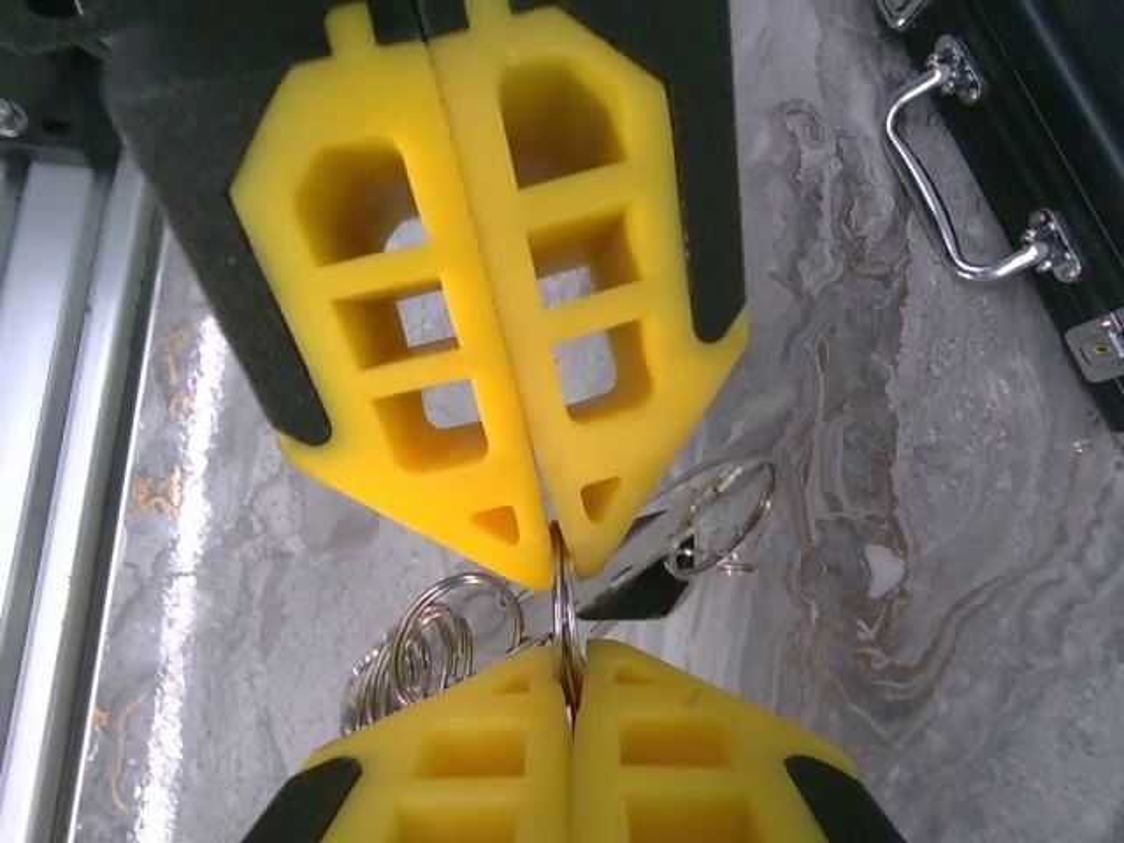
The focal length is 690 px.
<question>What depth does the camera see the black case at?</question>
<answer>around 11.6 in</answer>
